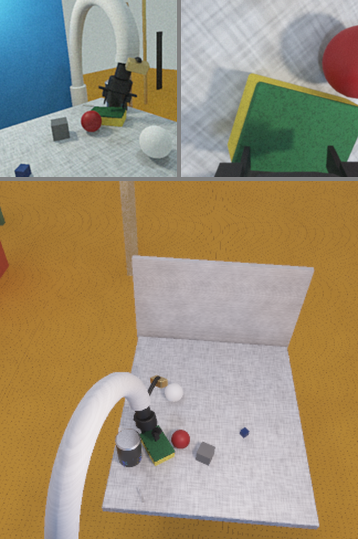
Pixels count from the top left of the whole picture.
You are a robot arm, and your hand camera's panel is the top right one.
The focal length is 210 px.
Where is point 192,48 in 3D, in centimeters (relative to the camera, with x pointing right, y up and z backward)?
(-5.8, 3.0, -15.6)

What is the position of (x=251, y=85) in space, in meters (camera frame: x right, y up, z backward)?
(-0.014, 0.002, -0.159)

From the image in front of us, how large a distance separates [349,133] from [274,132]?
0.239 ft

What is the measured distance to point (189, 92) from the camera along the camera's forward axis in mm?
165

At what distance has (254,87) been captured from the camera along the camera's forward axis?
15.0cm

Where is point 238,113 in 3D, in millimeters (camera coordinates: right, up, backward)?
(-26, -21, -174)

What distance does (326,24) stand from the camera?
18.3 cm

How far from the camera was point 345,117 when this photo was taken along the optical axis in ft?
0.584

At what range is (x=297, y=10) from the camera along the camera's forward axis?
0.563ft

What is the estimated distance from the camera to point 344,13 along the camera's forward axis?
7.30 inches

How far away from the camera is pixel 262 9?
163 millimetres

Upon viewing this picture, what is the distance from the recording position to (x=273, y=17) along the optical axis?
0.549 feet

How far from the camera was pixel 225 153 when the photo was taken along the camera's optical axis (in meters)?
0.190
